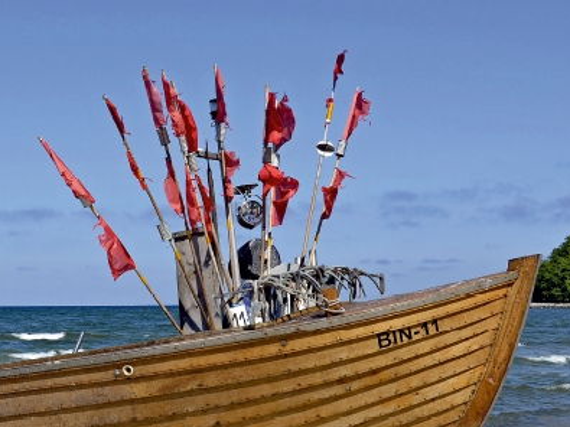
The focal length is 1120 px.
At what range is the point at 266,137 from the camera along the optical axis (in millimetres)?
8575

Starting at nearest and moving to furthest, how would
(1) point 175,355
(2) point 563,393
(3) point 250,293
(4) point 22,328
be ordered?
(1) point 175,355, (3) point 250,293, (2) point 563,393, (4) point 22,328

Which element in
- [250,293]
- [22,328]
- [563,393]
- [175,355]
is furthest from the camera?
[22,328]

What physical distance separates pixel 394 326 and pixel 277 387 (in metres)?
0.76

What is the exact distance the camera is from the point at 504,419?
58.4ft

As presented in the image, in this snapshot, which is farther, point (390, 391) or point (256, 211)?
point (256, 211)

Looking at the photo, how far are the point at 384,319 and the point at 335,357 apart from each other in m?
0.35

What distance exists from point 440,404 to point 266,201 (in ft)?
7.22

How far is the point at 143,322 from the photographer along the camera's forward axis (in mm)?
64649

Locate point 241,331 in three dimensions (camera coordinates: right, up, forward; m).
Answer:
(-0.25, -0.68, 6.39)

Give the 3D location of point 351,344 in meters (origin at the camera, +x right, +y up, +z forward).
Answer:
(0.38, -0.75, 6.46)

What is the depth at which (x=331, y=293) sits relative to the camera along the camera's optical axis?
727 centimetres

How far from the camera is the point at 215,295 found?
802cm

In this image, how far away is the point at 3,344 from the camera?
4102cm

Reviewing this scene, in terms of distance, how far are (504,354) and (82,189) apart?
10.6 ft

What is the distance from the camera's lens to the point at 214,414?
6.51 meters

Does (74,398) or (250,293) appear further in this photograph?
(250,293)

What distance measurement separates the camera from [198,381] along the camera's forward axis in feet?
21.1

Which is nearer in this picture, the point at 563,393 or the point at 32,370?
the point at 32,370

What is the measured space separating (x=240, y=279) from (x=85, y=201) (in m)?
1.27

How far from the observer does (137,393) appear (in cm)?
649

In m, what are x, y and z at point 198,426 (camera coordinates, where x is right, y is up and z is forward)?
(-0.51, -1.26, 6.54)

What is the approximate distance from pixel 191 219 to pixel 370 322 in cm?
217
